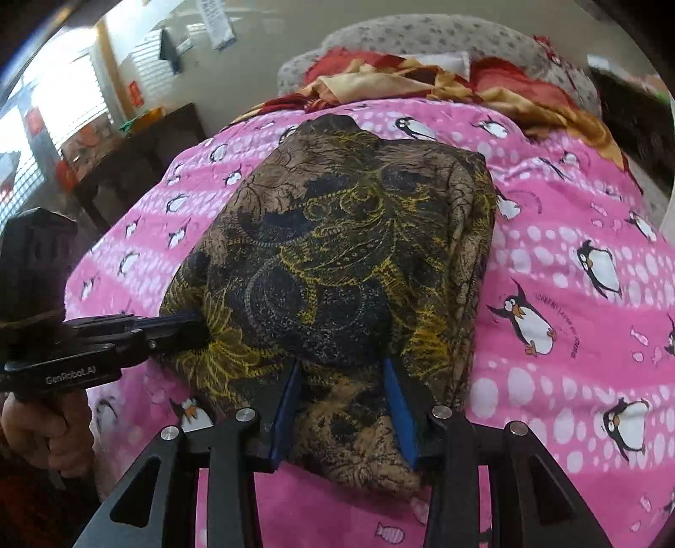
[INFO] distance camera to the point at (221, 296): 6.0 inches
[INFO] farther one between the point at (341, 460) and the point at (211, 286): the point at (211, 286)
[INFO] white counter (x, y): not in view
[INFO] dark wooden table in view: yes
